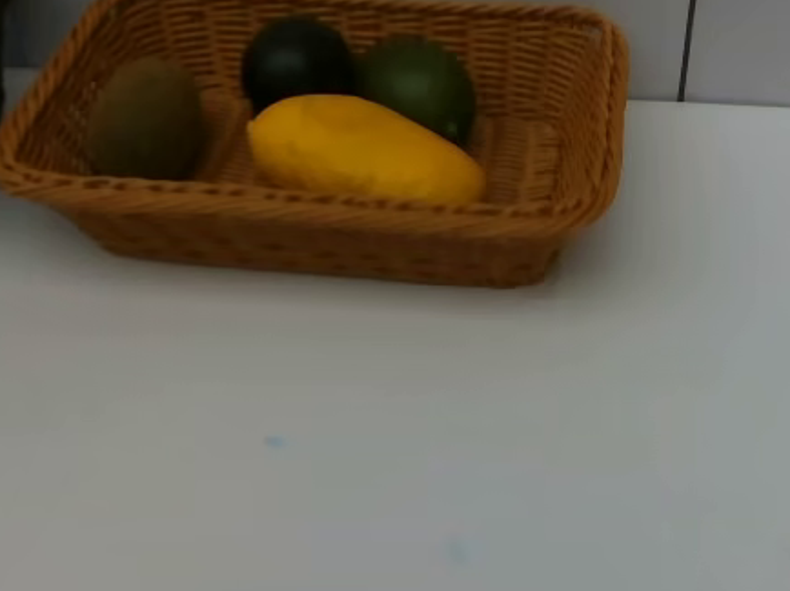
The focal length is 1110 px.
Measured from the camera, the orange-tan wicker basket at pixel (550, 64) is 0.65 metres away.
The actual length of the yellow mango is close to 0.11 metres.
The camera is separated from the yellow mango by 0.54 metres.
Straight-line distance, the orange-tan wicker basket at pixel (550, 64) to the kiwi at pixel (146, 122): 0.23 metres.
